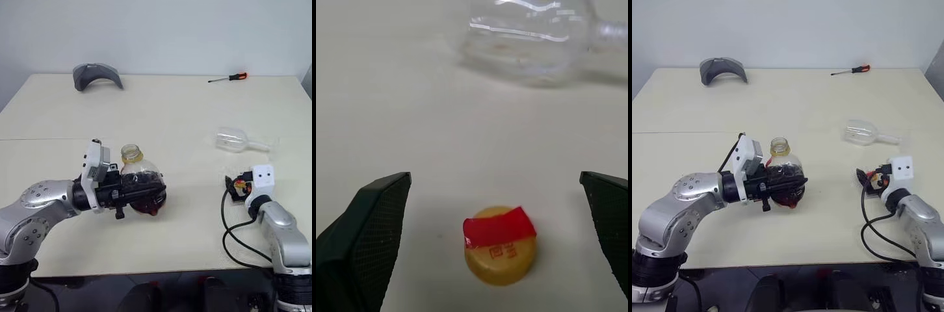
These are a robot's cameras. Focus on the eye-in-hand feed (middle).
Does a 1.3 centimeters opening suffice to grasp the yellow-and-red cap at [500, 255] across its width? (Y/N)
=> N
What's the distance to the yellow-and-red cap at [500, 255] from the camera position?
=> 10.6 centimeters
